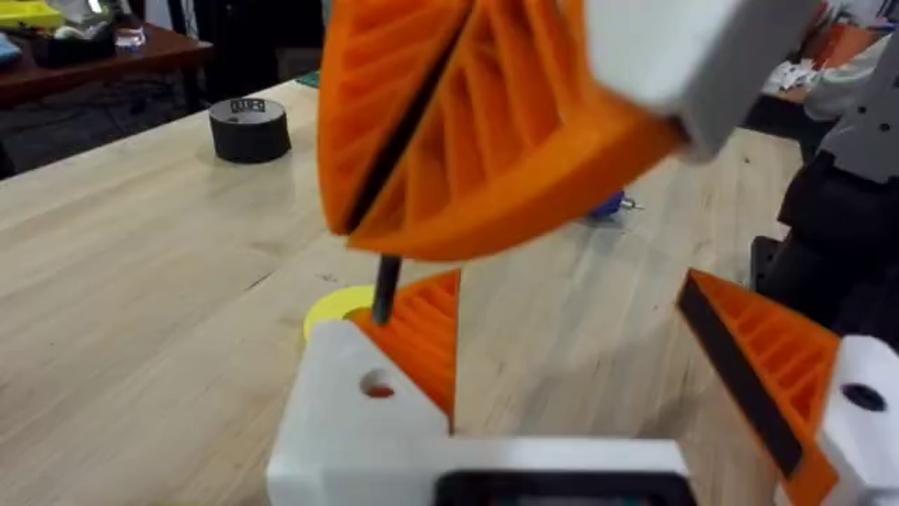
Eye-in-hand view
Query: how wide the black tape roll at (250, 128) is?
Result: Roughly 8.0 centimeters
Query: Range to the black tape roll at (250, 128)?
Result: Roughly 56.3 centimeters
